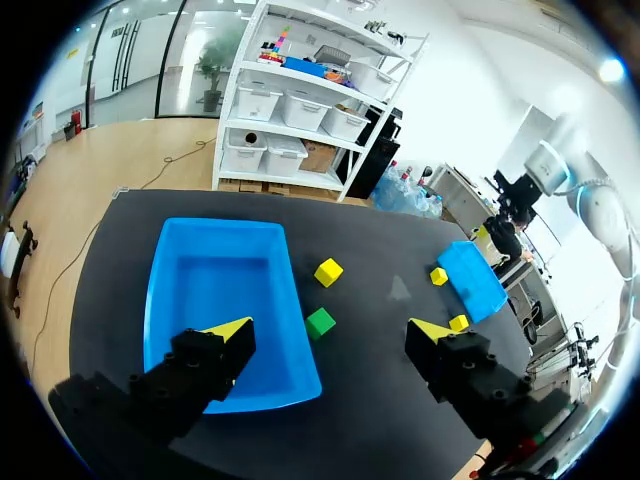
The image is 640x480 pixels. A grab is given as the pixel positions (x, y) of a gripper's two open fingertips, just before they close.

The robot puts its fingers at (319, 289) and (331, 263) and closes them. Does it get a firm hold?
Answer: Yes

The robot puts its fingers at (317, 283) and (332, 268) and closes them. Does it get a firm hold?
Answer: Yes

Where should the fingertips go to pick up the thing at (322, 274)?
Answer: [[315, 265], [338, 286]]

